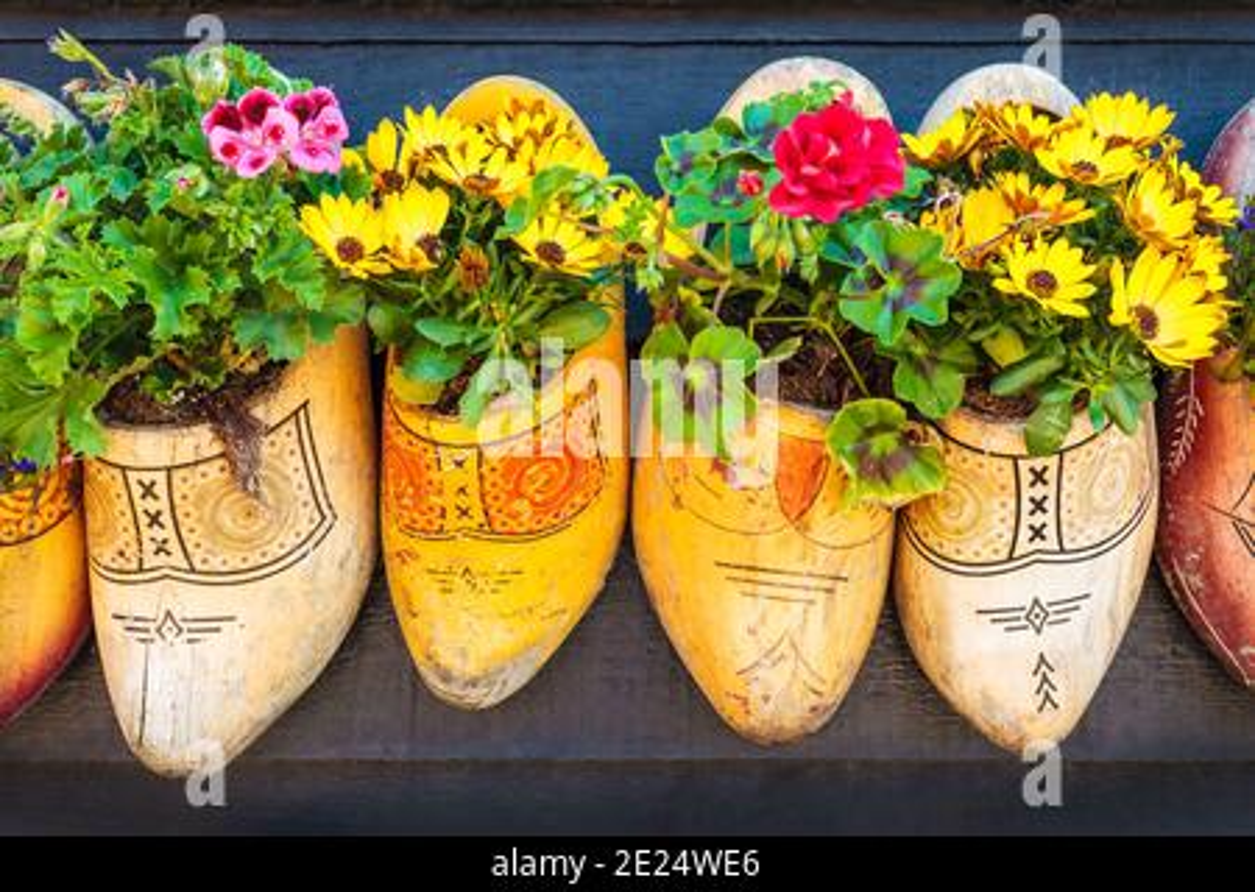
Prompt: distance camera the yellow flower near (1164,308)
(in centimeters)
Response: 111.6

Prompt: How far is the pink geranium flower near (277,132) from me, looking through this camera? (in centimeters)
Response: 110.3

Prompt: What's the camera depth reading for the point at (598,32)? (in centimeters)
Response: 131.8

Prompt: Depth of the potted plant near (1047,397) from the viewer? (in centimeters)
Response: 112.8

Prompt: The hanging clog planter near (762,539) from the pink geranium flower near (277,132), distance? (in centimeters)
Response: 25.8

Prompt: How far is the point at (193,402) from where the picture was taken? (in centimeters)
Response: 115.5

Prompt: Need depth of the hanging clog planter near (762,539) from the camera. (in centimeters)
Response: 115.5

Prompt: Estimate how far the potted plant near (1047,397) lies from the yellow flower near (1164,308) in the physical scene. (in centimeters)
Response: 5.9

